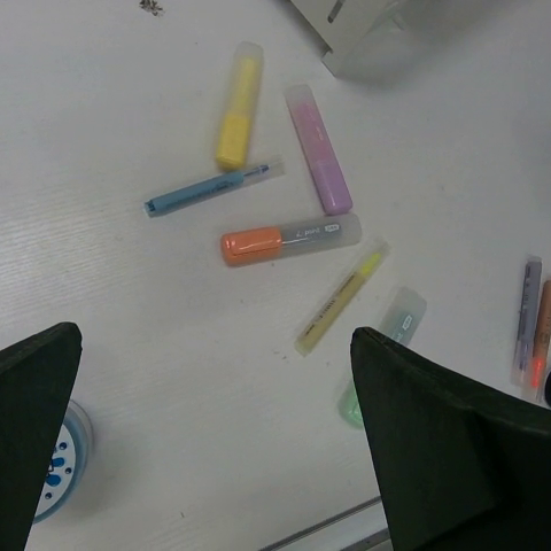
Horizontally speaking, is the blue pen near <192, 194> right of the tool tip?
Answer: No.
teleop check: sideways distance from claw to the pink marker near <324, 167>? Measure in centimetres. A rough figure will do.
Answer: Right by 8 centimetres.
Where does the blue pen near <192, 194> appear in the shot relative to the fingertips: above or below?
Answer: Above.
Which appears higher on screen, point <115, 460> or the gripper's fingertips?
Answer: The gripper's fingertips.
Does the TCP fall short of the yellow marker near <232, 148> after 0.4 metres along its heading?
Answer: No.
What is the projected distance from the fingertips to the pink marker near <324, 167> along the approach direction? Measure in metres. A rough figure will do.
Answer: Around 0.23 metres.
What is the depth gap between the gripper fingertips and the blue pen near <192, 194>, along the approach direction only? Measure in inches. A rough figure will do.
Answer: Around 7 inches.
